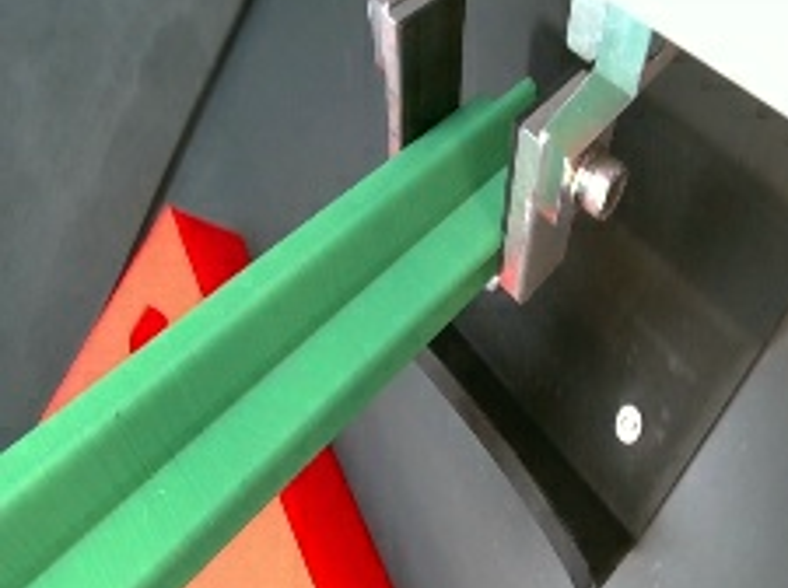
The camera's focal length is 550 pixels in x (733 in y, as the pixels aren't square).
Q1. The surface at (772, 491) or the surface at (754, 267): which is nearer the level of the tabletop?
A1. surface at (772, 491)

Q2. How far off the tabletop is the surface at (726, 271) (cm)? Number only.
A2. 1.7

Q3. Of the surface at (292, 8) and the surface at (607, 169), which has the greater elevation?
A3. surface at (607, 169)

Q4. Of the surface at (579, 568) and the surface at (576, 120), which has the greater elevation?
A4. surface at (576, 120)

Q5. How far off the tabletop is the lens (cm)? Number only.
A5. 23.3

